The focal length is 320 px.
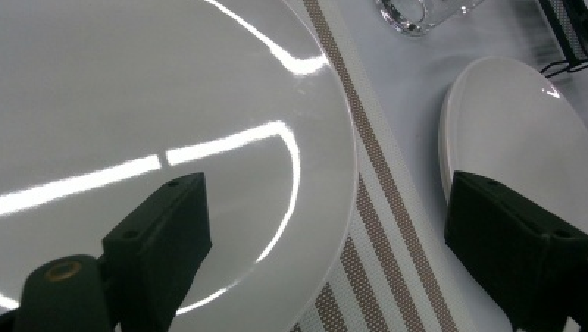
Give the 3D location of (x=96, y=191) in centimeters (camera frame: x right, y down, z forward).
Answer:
(-7.8, 1.0, 12.5)

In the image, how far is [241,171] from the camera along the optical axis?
15.3 cm

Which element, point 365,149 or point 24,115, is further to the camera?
point 365,149

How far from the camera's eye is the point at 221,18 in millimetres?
168

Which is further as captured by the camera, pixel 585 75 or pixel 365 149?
pixel 585 75

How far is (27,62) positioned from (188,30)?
0.224 feet

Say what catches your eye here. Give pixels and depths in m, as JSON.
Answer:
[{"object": "striped mat", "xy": [382, 215], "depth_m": 0.186}]

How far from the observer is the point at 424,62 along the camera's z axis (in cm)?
24.3

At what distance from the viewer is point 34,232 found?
113 mm

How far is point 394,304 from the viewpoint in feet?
0.57

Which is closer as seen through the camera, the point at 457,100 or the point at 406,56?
the point at 457,100

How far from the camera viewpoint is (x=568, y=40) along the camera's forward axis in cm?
29.9

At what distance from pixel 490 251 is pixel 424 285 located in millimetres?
125

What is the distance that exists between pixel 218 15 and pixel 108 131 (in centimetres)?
8.3

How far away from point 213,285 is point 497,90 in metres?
0.26

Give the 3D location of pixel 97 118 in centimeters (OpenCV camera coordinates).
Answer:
(-8.1, -2.0, 13.2)

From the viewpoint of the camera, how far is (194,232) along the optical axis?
0.09 meters

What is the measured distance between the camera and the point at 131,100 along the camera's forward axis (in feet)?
0.46
